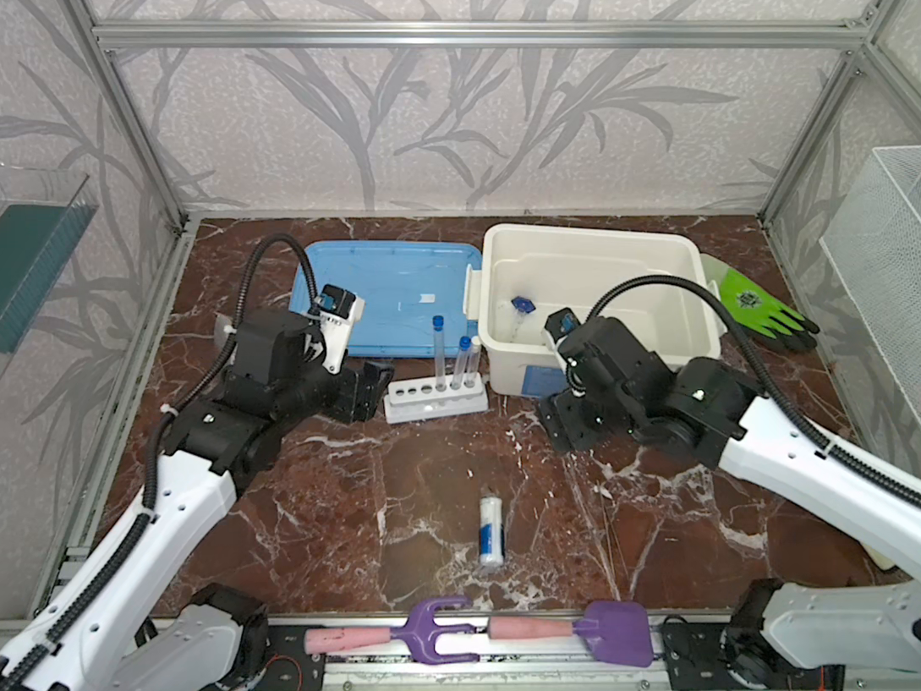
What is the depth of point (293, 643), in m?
0.76
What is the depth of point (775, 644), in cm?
62.9
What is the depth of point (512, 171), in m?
1.22
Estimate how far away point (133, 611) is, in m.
0.45
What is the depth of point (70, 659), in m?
0.41
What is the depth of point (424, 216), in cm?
125.7
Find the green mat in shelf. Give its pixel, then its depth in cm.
(16, 265), 67.2 cm
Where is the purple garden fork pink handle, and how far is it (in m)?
(419, 631), 0.763 m
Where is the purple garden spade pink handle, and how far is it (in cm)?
(616, 633), 77.5 cm
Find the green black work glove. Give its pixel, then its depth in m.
(746, 303), 1.094 m
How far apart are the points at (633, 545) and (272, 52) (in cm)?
92.4
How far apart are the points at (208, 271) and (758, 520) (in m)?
0.99
